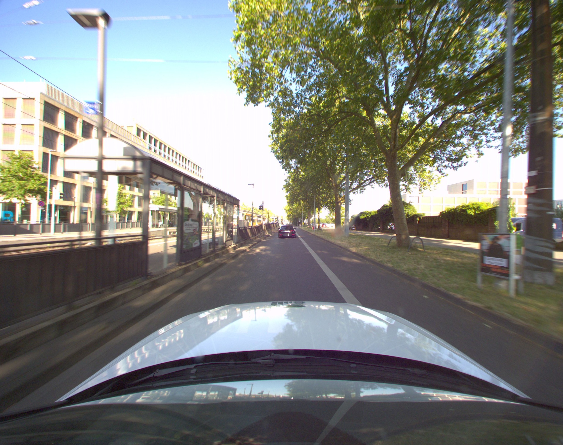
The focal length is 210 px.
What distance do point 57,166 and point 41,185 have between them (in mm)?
12833

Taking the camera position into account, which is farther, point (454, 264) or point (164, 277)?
point (454, 264)

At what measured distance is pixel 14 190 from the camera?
22.1m

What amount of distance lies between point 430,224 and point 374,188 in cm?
1156

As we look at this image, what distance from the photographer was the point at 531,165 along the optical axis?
214 inches

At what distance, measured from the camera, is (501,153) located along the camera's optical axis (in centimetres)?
441

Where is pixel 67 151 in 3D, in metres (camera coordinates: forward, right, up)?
(4.39, -4.56, 1.44)

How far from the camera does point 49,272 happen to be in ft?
8.75

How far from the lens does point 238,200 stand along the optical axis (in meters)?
12.6

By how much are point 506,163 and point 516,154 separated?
14216mm

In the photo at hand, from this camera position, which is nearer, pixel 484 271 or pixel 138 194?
pixel 484 271

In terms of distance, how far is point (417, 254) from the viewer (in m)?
9.41

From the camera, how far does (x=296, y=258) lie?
29.5ft

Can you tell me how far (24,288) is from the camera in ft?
7.87

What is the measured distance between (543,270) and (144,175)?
37.5ft

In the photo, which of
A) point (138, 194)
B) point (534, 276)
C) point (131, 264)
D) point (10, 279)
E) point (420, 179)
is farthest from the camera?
point (138, 194)

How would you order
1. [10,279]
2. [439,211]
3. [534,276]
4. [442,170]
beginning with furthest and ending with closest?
[439,211]
[442,170]
[534,276]
[10,279]

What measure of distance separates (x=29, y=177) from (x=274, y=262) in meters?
32.3

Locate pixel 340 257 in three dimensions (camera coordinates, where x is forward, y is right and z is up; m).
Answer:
(8.97, 2.36, -1.54)

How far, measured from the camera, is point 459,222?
1877 centimetres

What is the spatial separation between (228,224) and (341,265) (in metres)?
5.99

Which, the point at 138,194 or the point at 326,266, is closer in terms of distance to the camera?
the point at 326,266

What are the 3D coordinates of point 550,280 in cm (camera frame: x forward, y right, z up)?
(528, 665, -146)
